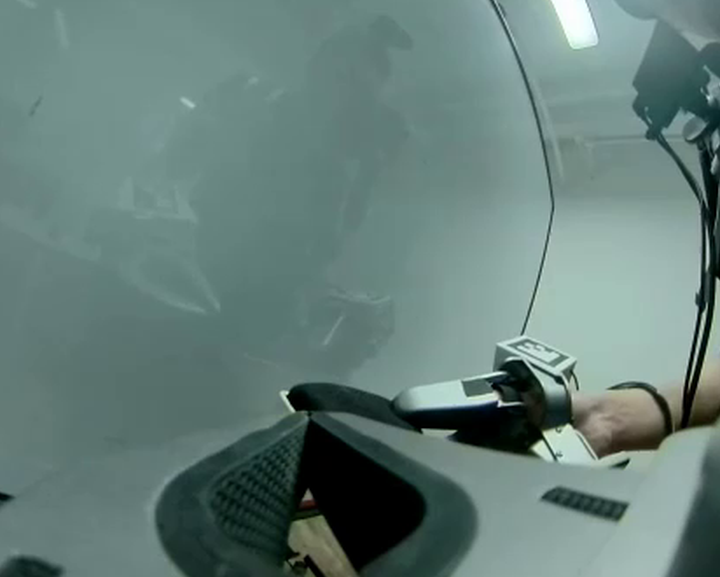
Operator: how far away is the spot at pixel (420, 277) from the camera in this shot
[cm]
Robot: about 24.5 cm
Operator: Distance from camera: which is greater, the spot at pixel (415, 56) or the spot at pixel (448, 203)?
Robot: the spot at pixel (448, 203)
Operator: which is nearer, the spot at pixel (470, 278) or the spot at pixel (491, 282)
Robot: the spot at pixel (470, 278)
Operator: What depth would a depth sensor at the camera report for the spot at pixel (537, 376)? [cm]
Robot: about 20.2 cm
